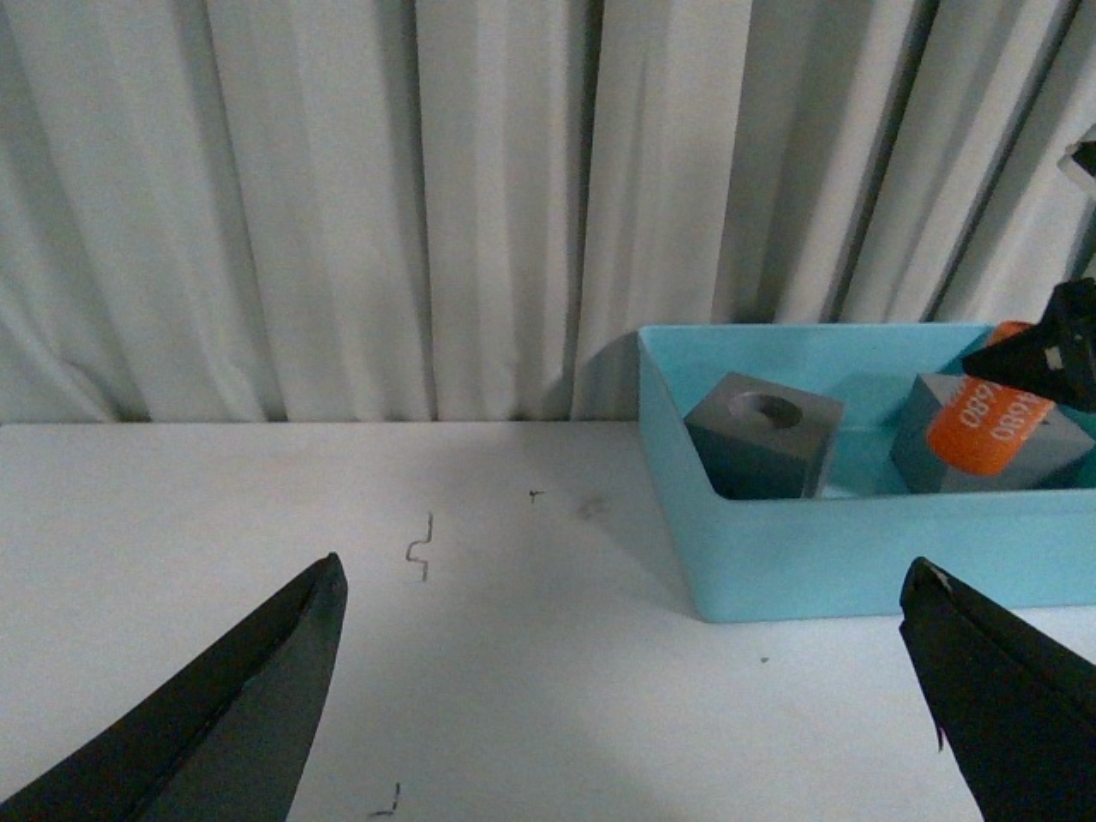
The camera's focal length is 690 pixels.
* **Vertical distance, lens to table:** 33.9cm
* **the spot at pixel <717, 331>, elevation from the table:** 9.7cm
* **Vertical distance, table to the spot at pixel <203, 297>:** 12.9cm
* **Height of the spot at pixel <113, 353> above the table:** 7.3cm
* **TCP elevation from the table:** 26.6cm
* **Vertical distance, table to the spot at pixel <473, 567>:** 0.0cm
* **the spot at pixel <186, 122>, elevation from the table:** 25.9cm
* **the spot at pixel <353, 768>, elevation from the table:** 0.0cm
